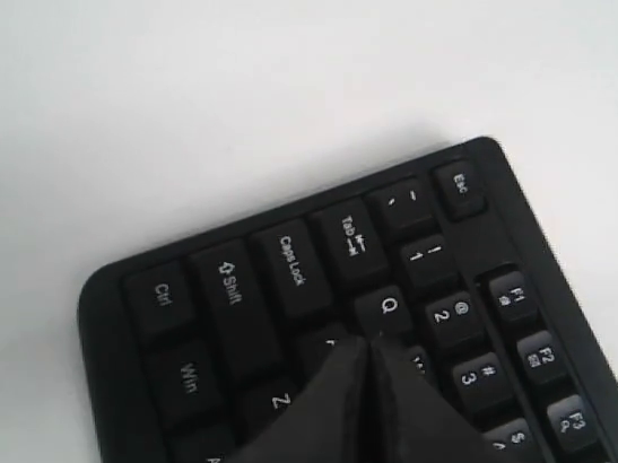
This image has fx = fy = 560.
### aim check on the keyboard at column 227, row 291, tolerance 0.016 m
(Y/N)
N

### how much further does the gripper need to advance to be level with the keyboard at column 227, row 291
1.8 in

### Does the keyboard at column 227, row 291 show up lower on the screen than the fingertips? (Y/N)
N

